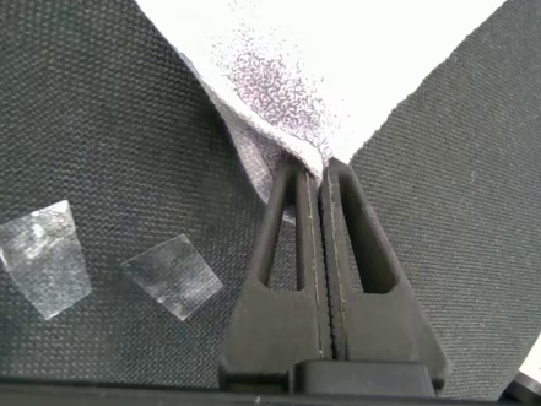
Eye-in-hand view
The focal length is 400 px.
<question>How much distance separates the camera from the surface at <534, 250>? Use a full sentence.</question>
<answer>The distance between the lens and the surface at <534, 250> is 0.212 m.</answer>
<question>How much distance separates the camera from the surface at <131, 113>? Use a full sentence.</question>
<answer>The distance between the lens and the surface at <131, 113> is 0.110 m.</answer>
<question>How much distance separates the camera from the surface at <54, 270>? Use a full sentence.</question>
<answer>The distance between the lens and the surface at <54, 270> is 0.104 m.</answer>
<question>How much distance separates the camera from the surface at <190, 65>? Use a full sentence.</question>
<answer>The distance between the lens and the surface at <190, 65> is 0.121 m.</answer>
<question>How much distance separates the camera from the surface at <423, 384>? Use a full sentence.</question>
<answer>The distance between the lens and the surface at <423, 384> is 0.067 m.</answer>
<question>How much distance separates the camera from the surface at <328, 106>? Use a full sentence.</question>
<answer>The distance between the lens and the surface at <328, 106> is 0.147 m.</answer>
